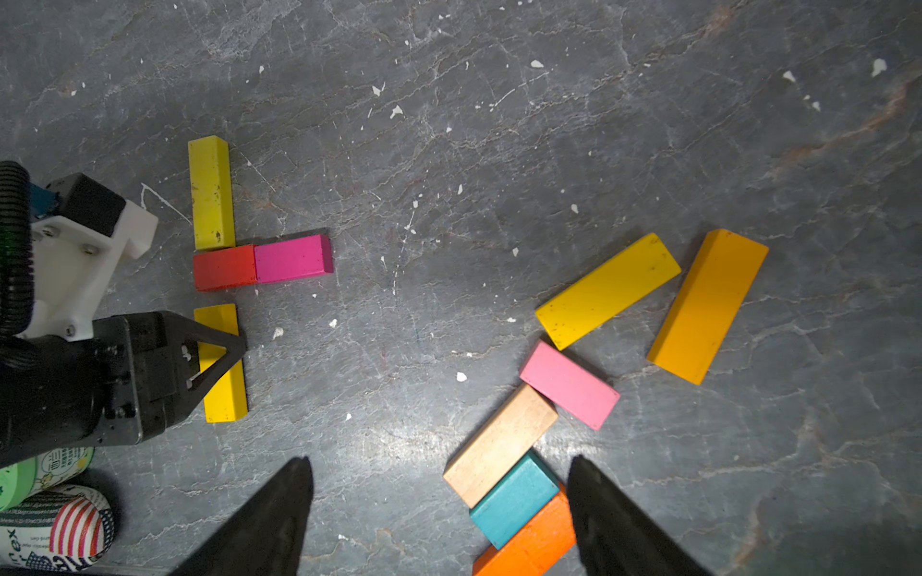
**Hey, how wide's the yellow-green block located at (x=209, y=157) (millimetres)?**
Around 32 mm, I'd say.

